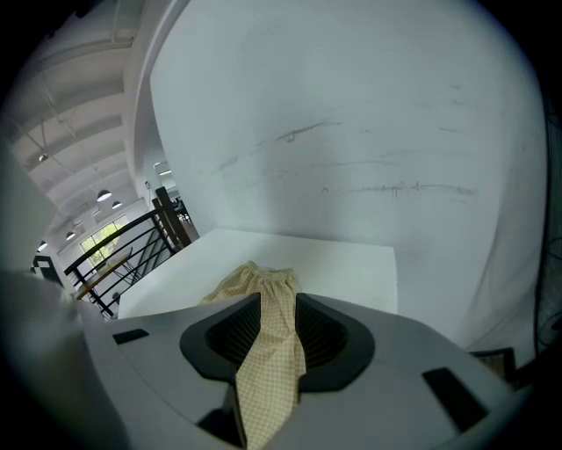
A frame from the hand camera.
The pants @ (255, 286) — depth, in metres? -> 0.254 metres.
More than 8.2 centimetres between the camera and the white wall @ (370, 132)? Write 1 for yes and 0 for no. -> 1
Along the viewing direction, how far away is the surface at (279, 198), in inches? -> 15.9 inches.
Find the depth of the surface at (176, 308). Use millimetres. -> 270 millimetres.
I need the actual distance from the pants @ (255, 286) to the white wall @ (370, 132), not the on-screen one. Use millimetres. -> 386 millimetres.
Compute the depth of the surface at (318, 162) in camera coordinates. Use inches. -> 11.4 inches.
